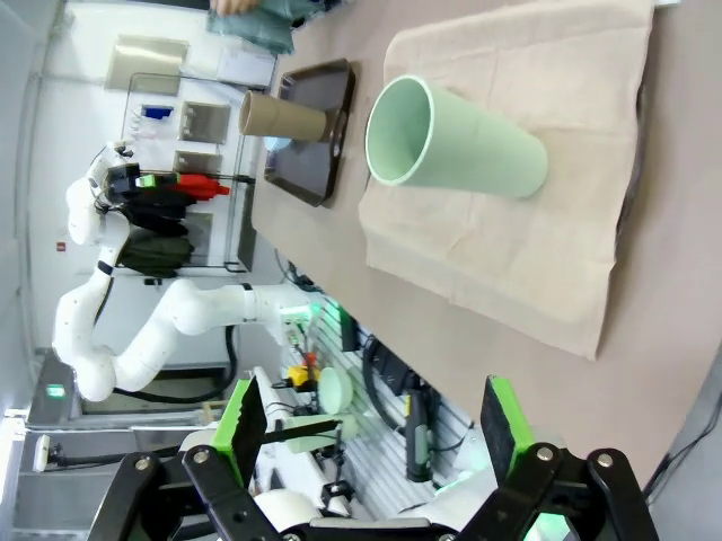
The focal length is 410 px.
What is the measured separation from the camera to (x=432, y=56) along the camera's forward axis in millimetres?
484

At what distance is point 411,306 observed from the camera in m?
0.546

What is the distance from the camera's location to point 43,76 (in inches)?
110.90

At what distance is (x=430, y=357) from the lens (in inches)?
20.24

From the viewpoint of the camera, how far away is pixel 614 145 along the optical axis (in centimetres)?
29.1

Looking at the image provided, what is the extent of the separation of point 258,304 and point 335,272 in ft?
1.386

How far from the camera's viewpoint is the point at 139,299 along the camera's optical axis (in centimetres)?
405.1

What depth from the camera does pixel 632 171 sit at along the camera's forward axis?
0.265 meters

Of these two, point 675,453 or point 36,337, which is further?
point 36,337

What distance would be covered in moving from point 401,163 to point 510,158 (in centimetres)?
9.4

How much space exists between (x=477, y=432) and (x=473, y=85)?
0.511 metres

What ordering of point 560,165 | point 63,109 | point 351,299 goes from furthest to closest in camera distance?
point 63,109 → point 351,299 → point 560,165

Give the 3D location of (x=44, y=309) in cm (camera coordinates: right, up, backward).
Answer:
(-356.2, -32.8, -355.4)

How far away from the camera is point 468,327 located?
0.457 m

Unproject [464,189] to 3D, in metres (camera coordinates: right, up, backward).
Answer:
(0.083, 0.076, -0.334)

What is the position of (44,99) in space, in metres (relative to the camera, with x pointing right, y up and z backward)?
(-3.233, 1.814, -2.919)

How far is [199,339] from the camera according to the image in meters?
4.442

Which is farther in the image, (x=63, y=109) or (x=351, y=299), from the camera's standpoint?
(x=63, y=109)

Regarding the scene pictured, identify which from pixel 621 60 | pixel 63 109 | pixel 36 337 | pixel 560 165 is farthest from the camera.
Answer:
pixel 36 337

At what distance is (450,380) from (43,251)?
4591 mm

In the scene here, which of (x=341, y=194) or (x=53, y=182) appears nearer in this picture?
(x=341, y=194)

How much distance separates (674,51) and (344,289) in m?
0.592

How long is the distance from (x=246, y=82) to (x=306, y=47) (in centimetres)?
341.1
